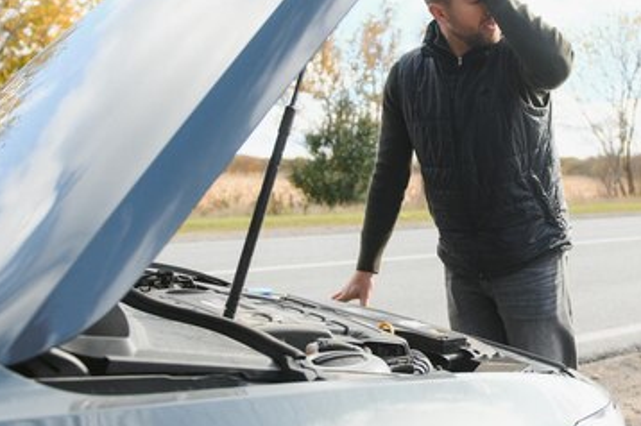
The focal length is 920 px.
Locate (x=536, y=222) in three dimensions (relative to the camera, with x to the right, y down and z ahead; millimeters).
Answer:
(646, 31, 2731)

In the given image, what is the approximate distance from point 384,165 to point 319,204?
1909 cm

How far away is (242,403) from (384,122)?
1935mm

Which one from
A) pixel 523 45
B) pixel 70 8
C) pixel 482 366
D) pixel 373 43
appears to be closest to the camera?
pixel 482 366

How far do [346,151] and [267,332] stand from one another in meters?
20.4

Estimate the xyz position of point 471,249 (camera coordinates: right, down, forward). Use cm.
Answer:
(47, 11, 285)

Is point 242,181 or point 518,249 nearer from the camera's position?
point 518,249

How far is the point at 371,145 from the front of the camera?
72.8 ft

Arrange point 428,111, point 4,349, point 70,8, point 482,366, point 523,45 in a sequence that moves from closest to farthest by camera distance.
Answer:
point 4,349 → point 482,366 → point 523,45 → point 428,111 → point 70,8

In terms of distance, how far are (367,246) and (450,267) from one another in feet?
1.04

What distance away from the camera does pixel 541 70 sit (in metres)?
2.40

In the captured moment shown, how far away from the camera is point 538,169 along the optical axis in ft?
8.90

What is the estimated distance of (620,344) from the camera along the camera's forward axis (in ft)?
19.5

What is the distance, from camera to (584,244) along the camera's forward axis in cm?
1171

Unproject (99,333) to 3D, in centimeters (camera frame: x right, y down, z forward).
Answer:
(-34, 18, 147)

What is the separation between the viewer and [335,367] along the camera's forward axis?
5.32 ft

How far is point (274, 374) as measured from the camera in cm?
149

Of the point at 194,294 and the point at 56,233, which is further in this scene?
the point at 194,294

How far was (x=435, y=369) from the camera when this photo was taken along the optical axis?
1.91 metres

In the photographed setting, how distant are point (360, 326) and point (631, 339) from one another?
14.6 feet

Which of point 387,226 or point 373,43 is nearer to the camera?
point 387,226

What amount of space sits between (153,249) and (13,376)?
25cm

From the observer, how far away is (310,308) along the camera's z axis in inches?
96.1
